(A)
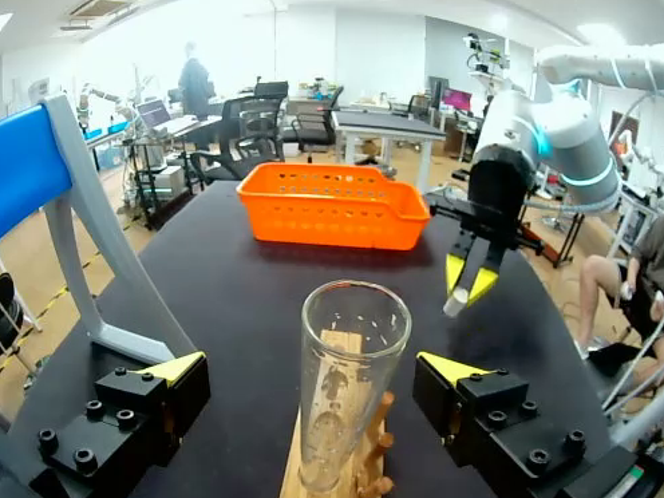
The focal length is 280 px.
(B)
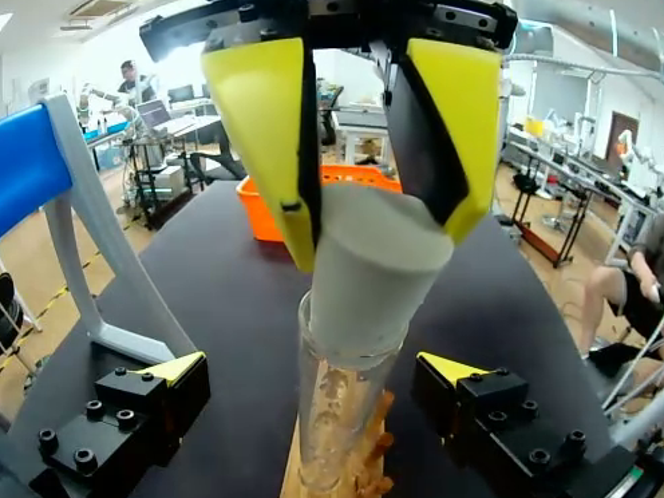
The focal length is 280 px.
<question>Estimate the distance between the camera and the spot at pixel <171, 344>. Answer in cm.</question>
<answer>approximately 21.0 cm</answer>
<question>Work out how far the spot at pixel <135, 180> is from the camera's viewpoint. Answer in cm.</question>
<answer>approximately 171.5 cm</answer>
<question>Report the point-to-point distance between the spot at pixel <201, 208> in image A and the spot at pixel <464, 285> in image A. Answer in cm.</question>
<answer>approximately 50.9 cm</answer>
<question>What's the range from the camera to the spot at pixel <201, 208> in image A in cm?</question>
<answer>approximately 54.0 cm</answer>
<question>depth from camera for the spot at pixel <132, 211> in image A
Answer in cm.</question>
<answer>approximately 220.0 cm</answer>
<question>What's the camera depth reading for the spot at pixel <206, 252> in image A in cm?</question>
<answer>approximately 41.5 cm</answer>
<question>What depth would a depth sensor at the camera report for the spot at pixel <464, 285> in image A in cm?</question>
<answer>approximately 38.1 cm</answer>
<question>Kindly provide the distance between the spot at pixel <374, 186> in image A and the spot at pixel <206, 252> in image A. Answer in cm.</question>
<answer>approximately 32.1 cm</answer>
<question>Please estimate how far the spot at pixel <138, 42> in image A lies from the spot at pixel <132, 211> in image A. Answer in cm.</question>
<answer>approximately 445.7 cm</answer>
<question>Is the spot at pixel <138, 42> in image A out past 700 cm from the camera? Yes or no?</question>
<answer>no</answer>
